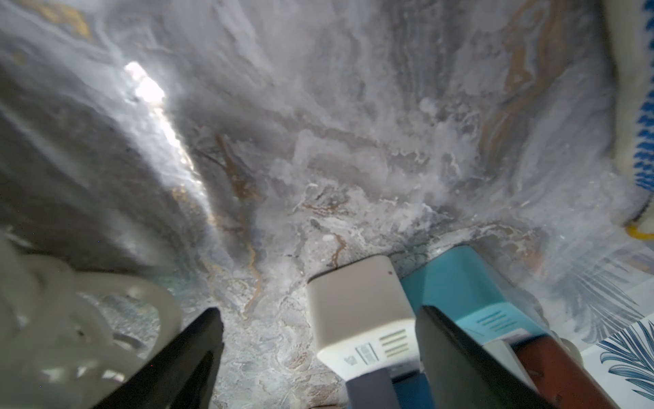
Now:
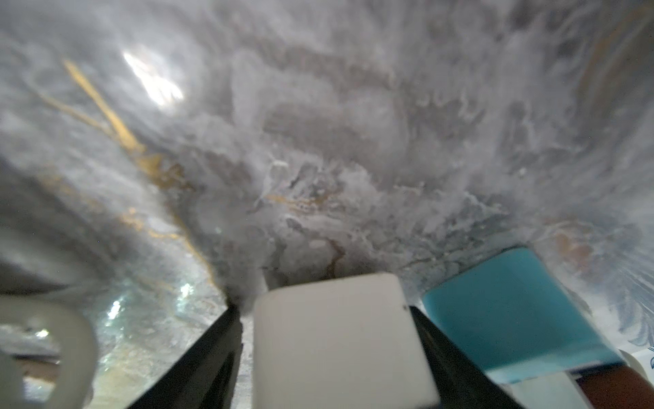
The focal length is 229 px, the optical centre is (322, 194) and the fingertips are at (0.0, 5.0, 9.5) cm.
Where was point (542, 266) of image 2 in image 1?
[479, 256]
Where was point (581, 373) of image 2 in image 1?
[516, 344]
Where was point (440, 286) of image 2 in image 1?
[412, 273]
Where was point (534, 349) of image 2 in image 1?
[467, 312]
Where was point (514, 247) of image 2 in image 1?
[461, 243]
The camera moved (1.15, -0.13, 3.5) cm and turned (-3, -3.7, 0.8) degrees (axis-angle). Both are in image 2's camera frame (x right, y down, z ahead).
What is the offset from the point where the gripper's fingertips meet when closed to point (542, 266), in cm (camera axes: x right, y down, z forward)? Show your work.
Same point in image 1: (479, 256)
Lens distortion: small
With the camera's turn undone = (479, 256) rotated by (3, 3.7, -0.8) degrees = (500, 244)
Parallax in x = 500 − 542 = -42 px
Pixels from centre = 500 − 322 = 178 px
Depth = (focal length × move right − pixels from centre × move ahead) / parallax = (229 × 1.15 − 178 × 3.5) / (-42) = (263.35 − 623) / (-42) = -359.65 / (-42) = 8.6 cm
Right of the camera ≈ 8.3 cm
Down from the camera ≈ 2.5 cm
From the fingertips = (right, down, depth) − fingertips = (8.3, 2.5, 8.6) − (0.0, 5.0, 9.5) = (8.3, -2.5, -0.9) cm
Between the fingers? no
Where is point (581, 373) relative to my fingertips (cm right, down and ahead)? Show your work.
Same point in image 1: (516, 344)
Lens distortion: small
With the camera's turn undone = (516, 344) rotated by (3, 3.7, -0.8) degrees = (538, 333)
Parallax in x = 538 − 581 = -43 px
Pixels from centre = 538 − 322 = 216 px
Depth = (focal length × move right − pixels from centre × move ahead) / parallax = (229 × 1.15 − 216 × 3.5) / (-43) = (263.35 − 756) / (-43) = -492.65 / (-43) = 11.5 cm
Right of the camera ≈ 13.0 cm
Down from the camera ≈ 8.5 cm
From the fingertips = (right, down, depth) − fingertips = (13.0, 8.5, 11.5) − (0.0, 5.0, 9.5) = (13.0, 3.5, 2.0) cm
Between the fingers? no
